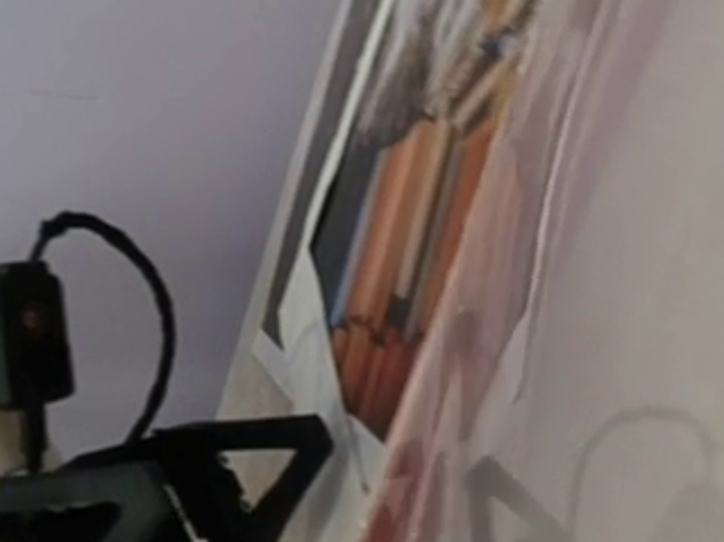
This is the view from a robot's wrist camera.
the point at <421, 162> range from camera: 0.47 meters
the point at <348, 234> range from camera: 0.56 meters
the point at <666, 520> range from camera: 0.22 meters
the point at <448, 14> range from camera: 0.49 meters
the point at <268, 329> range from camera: 0.71 meters
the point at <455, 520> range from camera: 0.32 meters
